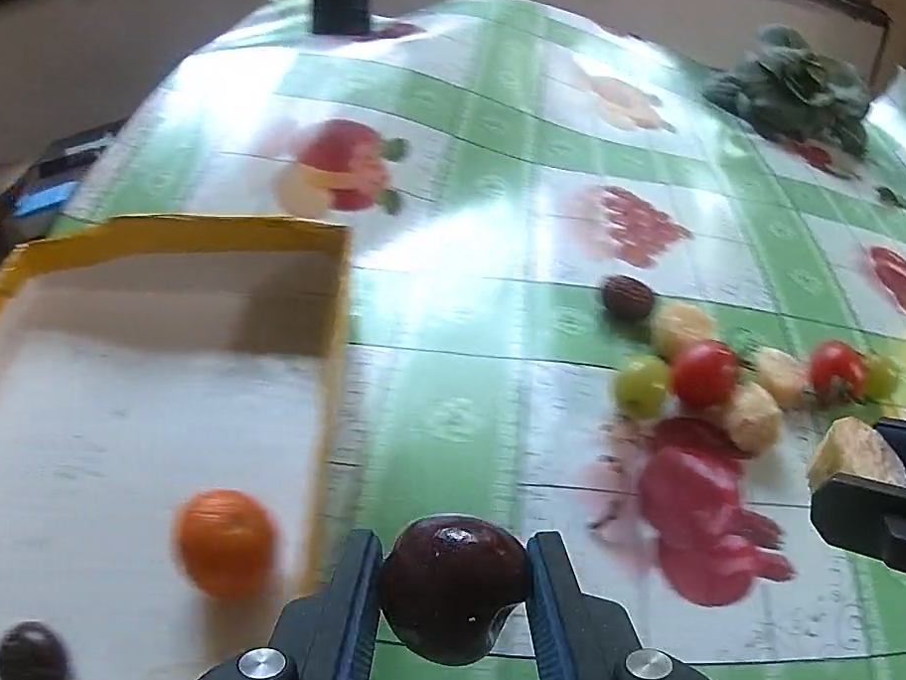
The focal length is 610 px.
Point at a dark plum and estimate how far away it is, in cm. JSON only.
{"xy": [454, 591], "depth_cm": 10.5}
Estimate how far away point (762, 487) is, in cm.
22.9
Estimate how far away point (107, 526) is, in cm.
20.1
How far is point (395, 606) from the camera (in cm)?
10.8
